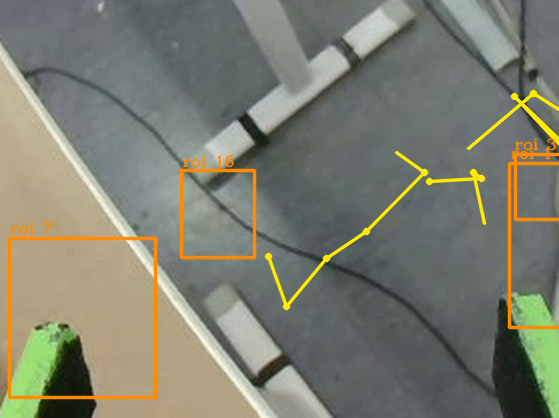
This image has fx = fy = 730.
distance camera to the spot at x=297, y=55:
122 centimetres
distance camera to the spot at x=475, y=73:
129 centimetres
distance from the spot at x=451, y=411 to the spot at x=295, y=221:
43 centimetres
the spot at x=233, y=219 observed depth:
134 centimetres
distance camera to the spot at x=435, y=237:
124 centimetres
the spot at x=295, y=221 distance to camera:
131 centimetres
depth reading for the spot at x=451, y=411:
116 centimetres
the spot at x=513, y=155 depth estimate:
123 centimetres
